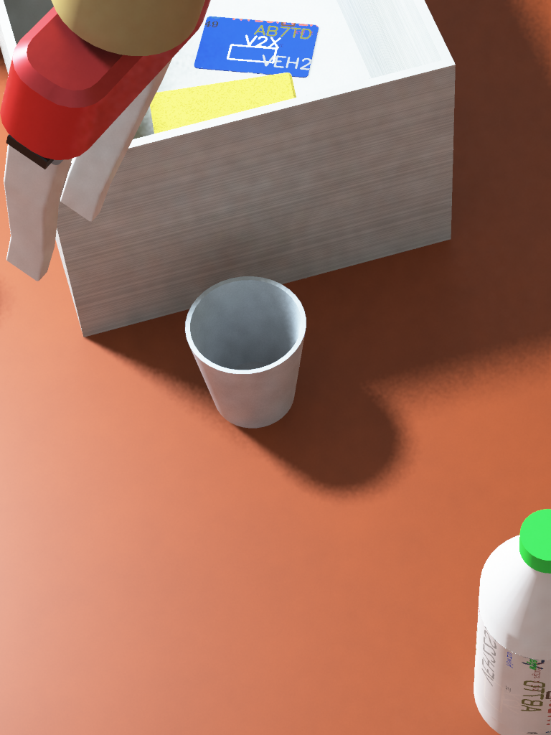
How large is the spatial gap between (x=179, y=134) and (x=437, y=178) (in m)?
0.19

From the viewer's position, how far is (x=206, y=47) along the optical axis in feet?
4.61

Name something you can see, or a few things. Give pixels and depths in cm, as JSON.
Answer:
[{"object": "card", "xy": [256, 47], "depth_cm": 140.1}]

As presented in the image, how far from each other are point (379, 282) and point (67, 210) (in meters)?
0.23

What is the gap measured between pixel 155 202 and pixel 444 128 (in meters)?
0.19

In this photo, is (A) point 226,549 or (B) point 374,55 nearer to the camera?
(A) point 226,549

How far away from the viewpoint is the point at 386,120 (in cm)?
117.4

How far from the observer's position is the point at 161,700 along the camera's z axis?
1.10 m

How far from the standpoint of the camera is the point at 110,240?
1190 mm

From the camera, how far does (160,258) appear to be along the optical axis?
1218mm

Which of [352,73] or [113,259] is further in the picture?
[352,73]

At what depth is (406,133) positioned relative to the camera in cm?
119.0

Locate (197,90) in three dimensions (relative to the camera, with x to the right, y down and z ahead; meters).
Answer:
(-0.056, -0.198, 1.345)

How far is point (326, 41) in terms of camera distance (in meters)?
1.40

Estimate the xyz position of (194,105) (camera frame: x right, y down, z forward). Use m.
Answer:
(-0.058, -0.187, 1.337)

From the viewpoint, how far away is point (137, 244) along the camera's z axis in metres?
1.20

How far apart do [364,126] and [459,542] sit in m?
0.27

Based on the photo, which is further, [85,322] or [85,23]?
[85,322]
